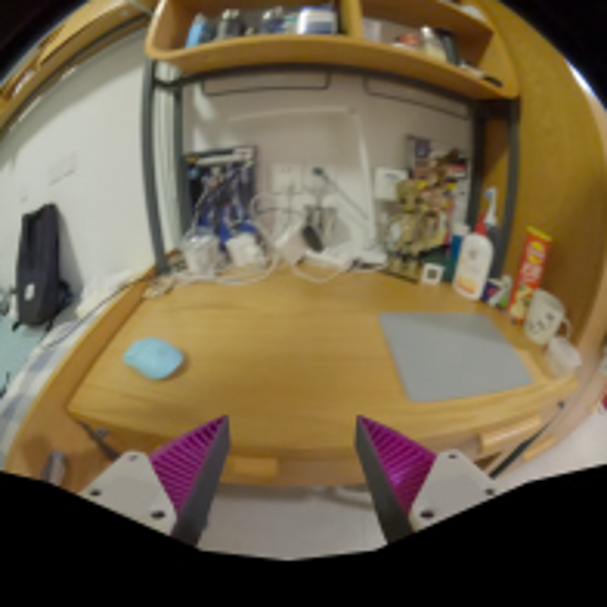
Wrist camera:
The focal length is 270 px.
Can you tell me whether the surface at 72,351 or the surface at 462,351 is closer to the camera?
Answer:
the surface at 72,351
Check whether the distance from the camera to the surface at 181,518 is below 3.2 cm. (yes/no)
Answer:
no
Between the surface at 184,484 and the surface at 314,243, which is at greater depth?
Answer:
the surface at 314,243
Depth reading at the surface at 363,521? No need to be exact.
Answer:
~76 cm
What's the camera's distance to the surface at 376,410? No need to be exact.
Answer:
~31 cm
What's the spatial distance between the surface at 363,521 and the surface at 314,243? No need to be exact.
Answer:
~102 cm
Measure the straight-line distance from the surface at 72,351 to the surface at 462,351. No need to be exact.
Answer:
~65 cm
